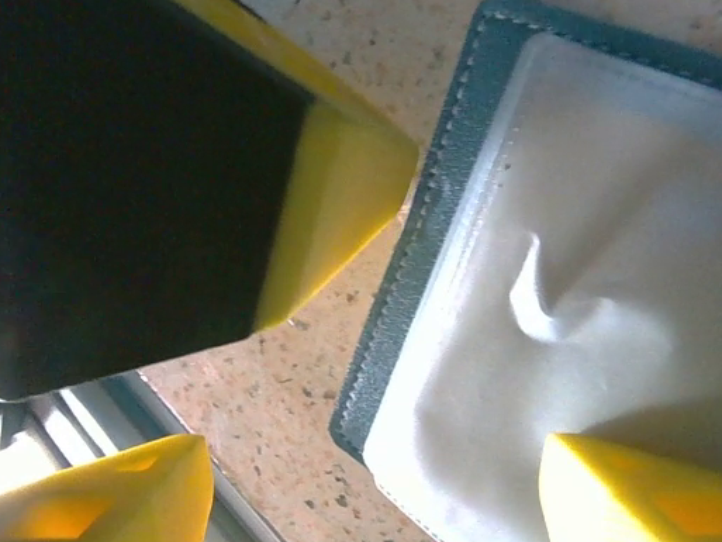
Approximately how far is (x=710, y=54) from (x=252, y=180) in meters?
0.07

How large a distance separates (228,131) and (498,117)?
5.3 centimetres

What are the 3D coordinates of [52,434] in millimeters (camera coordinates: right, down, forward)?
(-137, 72, 246)

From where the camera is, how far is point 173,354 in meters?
0.08

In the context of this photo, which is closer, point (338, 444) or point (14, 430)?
point (338, 444)

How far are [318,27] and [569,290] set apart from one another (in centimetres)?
7.5

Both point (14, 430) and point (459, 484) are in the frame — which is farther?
point (14, 430)

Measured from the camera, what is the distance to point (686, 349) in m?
0.08

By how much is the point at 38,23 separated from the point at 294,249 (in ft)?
0.12

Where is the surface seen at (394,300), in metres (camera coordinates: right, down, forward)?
(0.007, 0.006, 0.119)

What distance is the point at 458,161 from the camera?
0.10m

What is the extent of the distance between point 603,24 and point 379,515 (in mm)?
121

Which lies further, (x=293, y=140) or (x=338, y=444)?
(x=338, y=444)

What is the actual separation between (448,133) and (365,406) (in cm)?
6.5

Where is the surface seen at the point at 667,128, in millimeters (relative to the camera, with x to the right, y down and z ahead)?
(45, -21, 80)

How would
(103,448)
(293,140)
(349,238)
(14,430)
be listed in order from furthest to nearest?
(14,430), (103,448), (349,238), (293,140)

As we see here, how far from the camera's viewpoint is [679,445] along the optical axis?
8.5 centimetres

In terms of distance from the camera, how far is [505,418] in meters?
0.10

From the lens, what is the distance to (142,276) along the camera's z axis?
0.07m

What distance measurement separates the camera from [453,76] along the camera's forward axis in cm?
10.0

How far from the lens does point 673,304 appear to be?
0.08 metres

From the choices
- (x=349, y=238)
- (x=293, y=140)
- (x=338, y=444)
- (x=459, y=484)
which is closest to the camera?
(x=293, y=140)

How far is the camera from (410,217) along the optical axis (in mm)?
113
